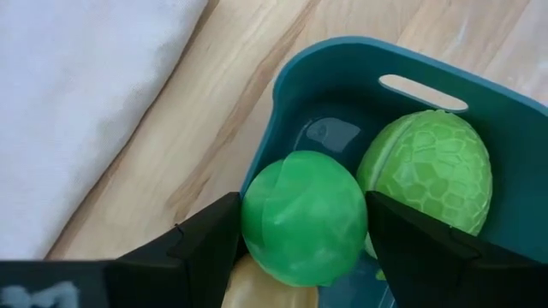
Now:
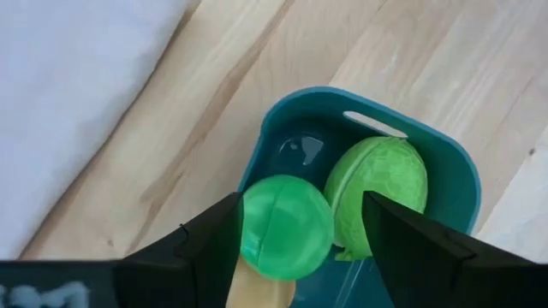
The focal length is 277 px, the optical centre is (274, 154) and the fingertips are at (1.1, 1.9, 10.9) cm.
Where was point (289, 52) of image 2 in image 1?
[330, 32]
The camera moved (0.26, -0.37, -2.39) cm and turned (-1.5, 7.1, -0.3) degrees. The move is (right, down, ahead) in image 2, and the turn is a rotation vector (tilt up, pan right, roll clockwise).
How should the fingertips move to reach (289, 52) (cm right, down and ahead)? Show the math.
Same point in image 1: (330, 32)
Lens distortion: small
With the camera's turn undone = (330, 32) rotated by (1.5, -7.1, 0.3) degrees = (296, 26)
Parallax in y = 26 - 52 = -26 px
Pixels from centre = 26 - 154 = -128 px
Depth = (focal length * move down - pixels from centre * move ahead) / parallax = (277 * (-0.37) - (-128) * (-2.39)) / (-26) = (-102.49 - 305.92) / (-26) = -408.41 / (-26) = 15.7 cm
Right of the camera = (x - centre x) * depth / focal length = (289 - 274) * 15.7 / 277 = 0.9 cm
Down from the camera = (y - centre y) * depth / focal length = (52 - 154) * 15.7 / 277 = -5.8 cm
From the fingertips = (right, down, depth) - fingertips = (0.9, -5.8, 15.7) - (1.1, 1.9, 10.9) = (-0.2, -7.7, 4.8) cm
Is that point where the fingertips would close? no
